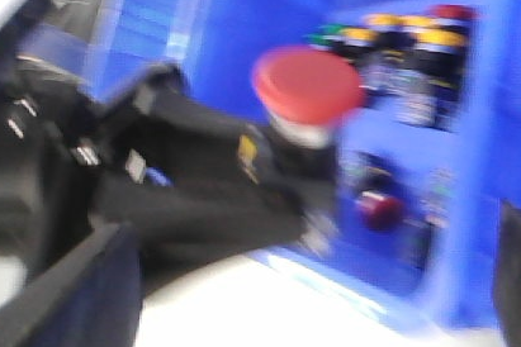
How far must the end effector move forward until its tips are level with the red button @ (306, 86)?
I'd say 9.6 cm.
